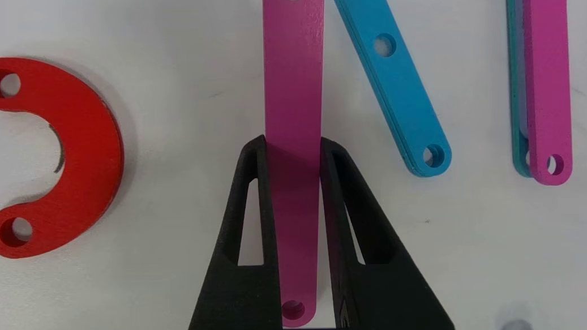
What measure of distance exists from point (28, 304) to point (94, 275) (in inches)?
0.95

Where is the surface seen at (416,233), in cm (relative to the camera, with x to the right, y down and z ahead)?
(5.4, 3.0, 16.4)

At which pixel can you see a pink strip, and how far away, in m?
(294,77), 0.111 m

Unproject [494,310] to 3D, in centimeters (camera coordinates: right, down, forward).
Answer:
(9.2, 6.7, 17.4)

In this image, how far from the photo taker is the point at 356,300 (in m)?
0.07

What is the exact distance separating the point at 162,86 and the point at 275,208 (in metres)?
0.07

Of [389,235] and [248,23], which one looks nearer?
[389,235]

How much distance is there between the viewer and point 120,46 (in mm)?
134

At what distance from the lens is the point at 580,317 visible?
0.19 meters

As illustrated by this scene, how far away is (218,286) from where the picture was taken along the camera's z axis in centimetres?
7.5

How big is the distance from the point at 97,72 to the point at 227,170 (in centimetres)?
6.1

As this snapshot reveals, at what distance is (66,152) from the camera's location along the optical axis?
0.12 metres

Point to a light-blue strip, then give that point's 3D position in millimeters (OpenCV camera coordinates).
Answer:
(390, 77), at (40, -36, 153)

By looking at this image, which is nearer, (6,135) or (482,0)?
(6,135)

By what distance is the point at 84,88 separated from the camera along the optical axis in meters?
0.12

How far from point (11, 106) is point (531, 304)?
0.768 ft

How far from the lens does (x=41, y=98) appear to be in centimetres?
12.0

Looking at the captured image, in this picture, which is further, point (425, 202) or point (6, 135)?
point (425, 202)

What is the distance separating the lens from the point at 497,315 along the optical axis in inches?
6.85
